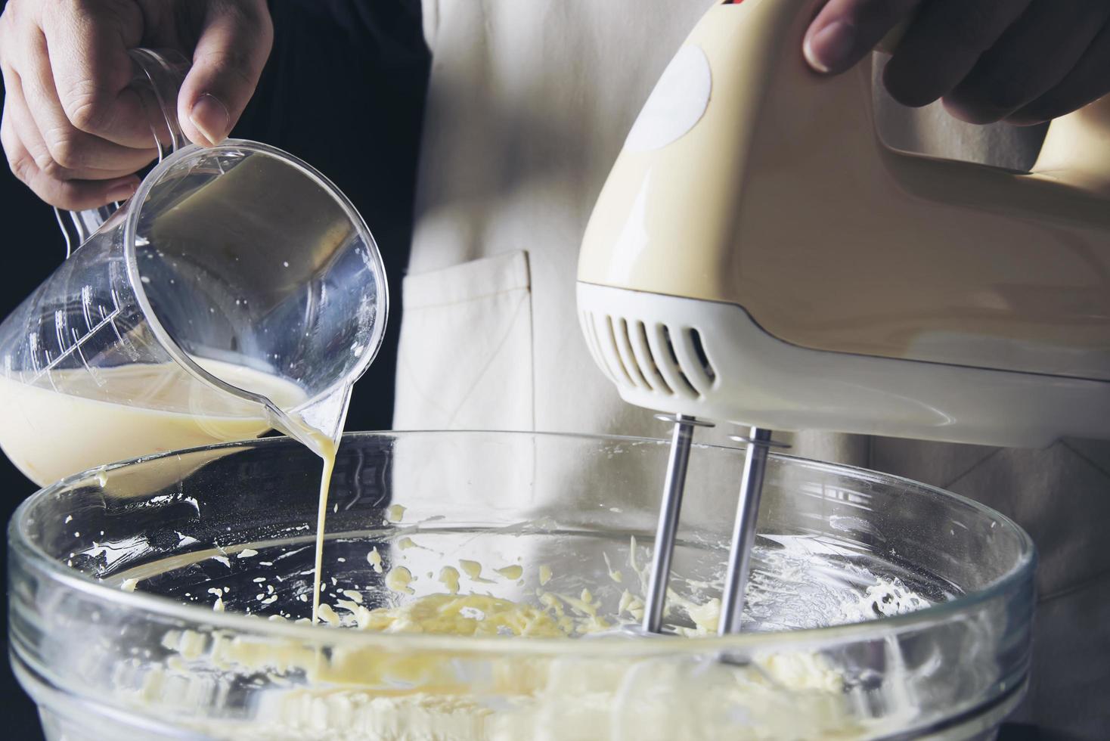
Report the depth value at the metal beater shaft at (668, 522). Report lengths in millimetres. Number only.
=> 399
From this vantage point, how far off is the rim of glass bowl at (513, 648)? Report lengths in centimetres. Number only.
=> 32.6
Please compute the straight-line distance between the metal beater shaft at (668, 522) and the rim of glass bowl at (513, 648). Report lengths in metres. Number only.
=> 0.085
